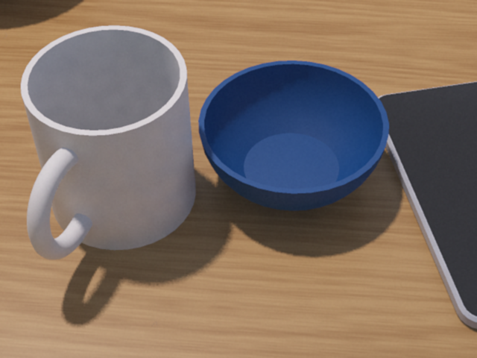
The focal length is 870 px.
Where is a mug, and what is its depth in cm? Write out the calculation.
Position in the image: (112, 166)
Endpoints: (97, 27), (114, 249)
Span in pixels = √((114 − 97)² + (249 − 27)²) = 223 px
Physical span ≈ 11.1 cm
Depth = focal length × physical span ÷ span in pixels = 870 × 11.1 ÷ 223 = 43.3 cm
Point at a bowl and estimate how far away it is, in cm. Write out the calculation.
Position in the image: (293, 133)
Endpoints: (200, 135), (387, 135)
Span in pixels = 387 − 200 = 187 px
Physical span ≈ 9.5 cm
Depth = focal length × physical span ÷ span in pixels = 870 × 9.5 ÷ 187 = 44.2 cm
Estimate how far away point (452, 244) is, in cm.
43.0
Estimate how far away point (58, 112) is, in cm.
44.9
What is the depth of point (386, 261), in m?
0.434
